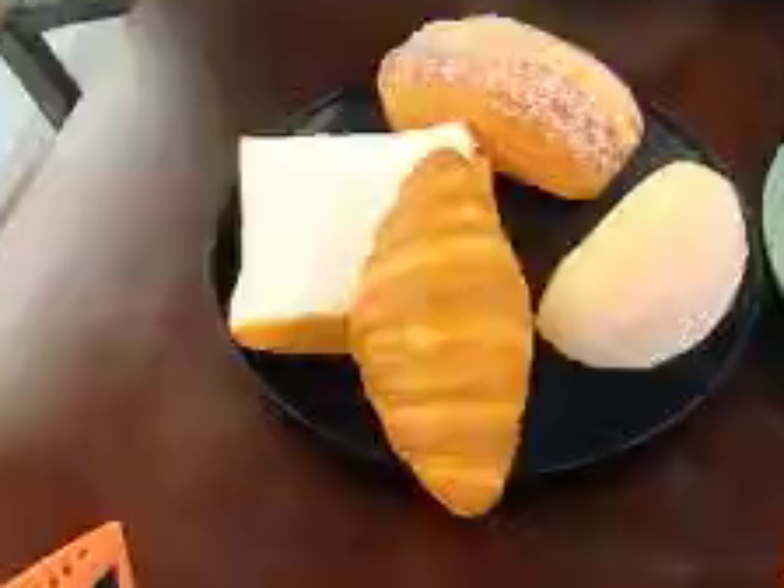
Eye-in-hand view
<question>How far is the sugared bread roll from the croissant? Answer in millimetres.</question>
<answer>Around 155 mm.</answer>
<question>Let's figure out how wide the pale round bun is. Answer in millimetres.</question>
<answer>Around 64 mm.</answer>
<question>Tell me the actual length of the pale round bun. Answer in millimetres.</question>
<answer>Around 101 mm.</answer>
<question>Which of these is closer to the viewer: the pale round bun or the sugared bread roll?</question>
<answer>The pale round bun.</answer>
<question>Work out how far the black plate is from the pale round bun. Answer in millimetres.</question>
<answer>Around 63 mm.</answer>
